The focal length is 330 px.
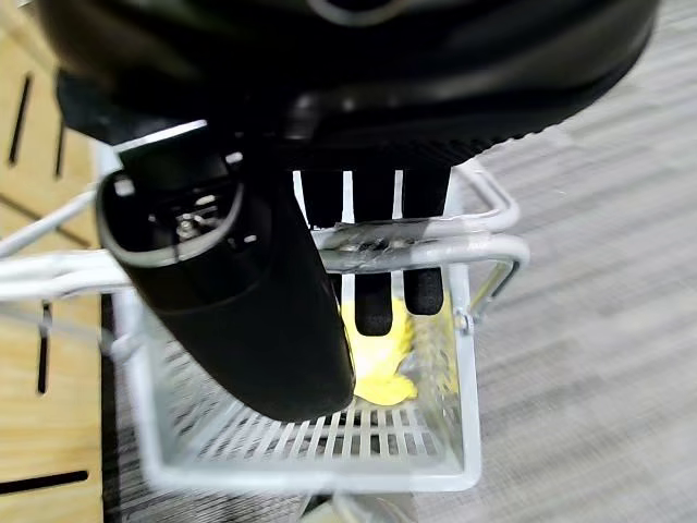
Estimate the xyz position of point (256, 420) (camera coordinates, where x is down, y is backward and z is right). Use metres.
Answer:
(0.166, -0.367, -0.101)

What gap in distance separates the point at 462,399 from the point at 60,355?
653 millimetres

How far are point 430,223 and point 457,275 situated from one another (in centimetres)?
16.1

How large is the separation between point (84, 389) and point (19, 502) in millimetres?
193

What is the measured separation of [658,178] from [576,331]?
0.409 meters

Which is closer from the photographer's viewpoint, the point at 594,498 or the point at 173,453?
the point at 173,453

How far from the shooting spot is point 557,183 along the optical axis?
2.379 feet

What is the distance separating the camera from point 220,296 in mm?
60

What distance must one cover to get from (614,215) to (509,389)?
1.416 ft

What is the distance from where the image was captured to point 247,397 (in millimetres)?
82

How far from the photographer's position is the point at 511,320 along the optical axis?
0.616 meters

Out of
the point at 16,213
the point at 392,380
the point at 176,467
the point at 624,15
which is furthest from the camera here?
the point at 16,213

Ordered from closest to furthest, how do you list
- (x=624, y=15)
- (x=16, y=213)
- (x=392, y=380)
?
1. (x=624, y=15)
2. (x=392, y=380)
3. (x=16, y=213)

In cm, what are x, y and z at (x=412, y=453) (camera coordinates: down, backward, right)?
(16.9, -30.4, 6.1)

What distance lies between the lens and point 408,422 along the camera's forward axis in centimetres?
36.2

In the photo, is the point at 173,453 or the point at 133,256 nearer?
the point at 133,256

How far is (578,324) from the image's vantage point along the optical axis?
0.595 metres

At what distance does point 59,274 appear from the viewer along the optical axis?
114mm

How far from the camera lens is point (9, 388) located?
18.04 inches

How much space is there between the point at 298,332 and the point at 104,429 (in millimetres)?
741

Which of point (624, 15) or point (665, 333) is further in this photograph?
point (665, 333)

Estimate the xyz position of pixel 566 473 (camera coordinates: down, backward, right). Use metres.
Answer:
(0.317, -0.510, 0.345)

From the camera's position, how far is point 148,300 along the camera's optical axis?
0.198 feet
